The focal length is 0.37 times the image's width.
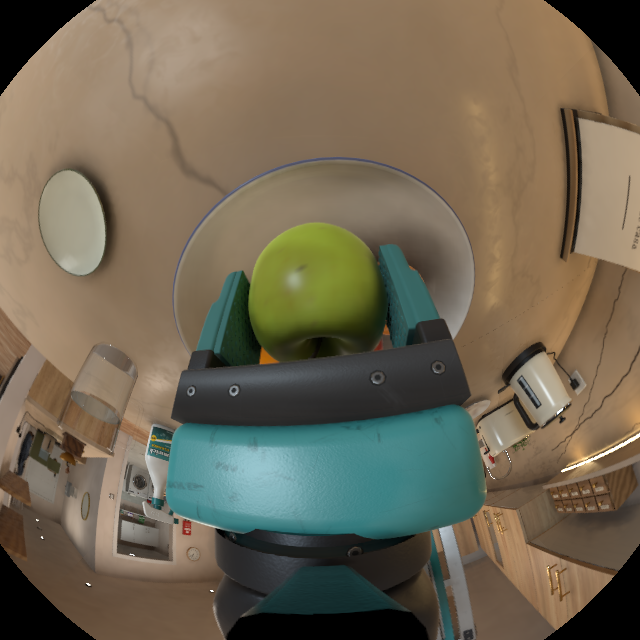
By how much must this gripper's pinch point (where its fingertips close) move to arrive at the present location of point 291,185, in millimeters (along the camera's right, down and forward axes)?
(-18, -78, 23)

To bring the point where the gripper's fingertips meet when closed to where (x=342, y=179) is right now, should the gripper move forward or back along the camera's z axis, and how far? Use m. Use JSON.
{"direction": "forward", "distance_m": 0.024}

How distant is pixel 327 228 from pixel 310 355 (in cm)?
6.4

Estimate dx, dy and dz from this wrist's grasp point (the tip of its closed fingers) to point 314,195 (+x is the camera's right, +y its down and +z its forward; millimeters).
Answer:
(-2, -81, 44)

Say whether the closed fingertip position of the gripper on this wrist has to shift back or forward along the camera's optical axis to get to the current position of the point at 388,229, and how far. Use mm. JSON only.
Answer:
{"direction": "forward", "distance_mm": 80}

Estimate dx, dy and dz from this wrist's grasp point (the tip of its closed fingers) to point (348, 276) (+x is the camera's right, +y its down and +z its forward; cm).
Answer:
(1.4, 0.4, -3.9)

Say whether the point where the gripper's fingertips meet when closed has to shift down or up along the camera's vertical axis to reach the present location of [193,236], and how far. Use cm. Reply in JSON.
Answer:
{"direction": "up", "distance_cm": 3.5}

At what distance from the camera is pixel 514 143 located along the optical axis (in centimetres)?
16.7

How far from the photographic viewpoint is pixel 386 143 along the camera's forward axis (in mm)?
182

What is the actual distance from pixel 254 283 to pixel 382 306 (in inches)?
2.30

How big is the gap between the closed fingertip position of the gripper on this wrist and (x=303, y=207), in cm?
9.4

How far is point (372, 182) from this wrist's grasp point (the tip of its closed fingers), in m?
0.10

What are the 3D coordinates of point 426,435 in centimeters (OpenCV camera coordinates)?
(2.6, 2.8, 4.9)

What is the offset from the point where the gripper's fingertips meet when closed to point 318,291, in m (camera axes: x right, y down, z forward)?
(0.002, 0.010, -0.042)

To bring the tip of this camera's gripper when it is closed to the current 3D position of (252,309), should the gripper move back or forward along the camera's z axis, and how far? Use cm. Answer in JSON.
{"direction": "back", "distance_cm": 2.6}

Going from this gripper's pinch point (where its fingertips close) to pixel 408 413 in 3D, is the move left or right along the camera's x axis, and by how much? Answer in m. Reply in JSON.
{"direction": "right", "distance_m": 0.026}

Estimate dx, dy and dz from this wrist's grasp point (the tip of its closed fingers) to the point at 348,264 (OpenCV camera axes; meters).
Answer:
(0.014, -0.002, -0.037)

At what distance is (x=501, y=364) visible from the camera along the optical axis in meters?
0.51

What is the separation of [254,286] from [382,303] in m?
0.06

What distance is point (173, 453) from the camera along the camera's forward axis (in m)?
0.06
